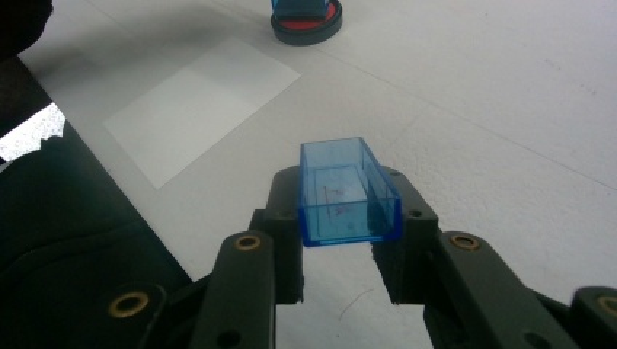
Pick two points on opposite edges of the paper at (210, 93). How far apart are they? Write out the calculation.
Actual span ≈ 14.5 cm
Edge pixels: (131, 156), (261, 53)
Span in pixels = √((261 − 131)² + (156 − 53)²) = 166 px
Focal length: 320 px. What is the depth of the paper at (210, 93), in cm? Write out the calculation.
Distance = focal length × actual span / span in pixels = 320 × 14.5 / 166 = 28.0 cm
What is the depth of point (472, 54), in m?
0.253
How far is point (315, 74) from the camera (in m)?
0.268
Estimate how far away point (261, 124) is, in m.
0.247
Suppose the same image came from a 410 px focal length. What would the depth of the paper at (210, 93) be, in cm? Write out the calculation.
Distance = focal length × actual span / span in pixels = 410 × 14.5 / 166 = 35.8 cm
